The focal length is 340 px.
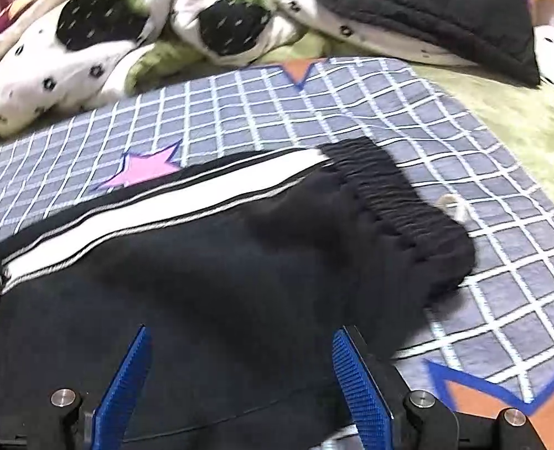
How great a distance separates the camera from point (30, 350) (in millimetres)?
187

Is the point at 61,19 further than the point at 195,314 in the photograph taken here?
Yes

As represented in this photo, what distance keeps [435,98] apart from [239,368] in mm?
408

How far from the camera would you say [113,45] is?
1.631 feet

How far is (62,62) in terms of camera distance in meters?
0.465

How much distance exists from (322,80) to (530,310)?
1.345 ft

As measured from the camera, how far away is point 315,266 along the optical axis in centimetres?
20.4

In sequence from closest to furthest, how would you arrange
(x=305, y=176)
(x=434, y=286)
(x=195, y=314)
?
(x=434, y=286)
(x=195, y=314)
(x=305, y=176)

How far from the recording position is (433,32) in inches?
21.07

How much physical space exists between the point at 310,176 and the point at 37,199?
34.6 centimetres

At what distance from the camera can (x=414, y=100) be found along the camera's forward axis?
41.0 centimetres

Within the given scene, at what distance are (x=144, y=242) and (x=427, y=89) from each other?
0.400 meters

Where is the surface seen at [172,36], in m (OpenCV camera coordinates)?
(-0.185, -0.358, 0.551)

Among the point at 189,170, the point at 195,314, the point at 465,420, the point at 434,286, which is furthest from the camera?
the point at 189,170

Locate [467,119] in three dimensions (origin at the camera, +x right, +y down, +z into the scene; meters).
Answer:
(0.243, -0.134, 0.370)

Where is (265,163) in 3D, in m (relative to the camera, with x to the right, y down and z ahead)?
(-0.009, -0.050, 0.275)

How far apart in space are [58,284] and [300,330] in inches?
7.53

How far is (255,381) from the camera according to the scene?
172 mm

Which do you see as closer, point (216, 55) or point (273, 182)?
point (273, 182)

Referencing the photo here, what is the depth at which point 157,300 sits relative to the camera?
0.689 ft

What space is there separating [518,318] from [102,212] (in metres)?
0.341

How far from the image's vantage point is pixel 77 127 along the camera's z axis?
484 mm

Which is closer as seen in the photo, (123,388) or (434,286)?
(123,388)
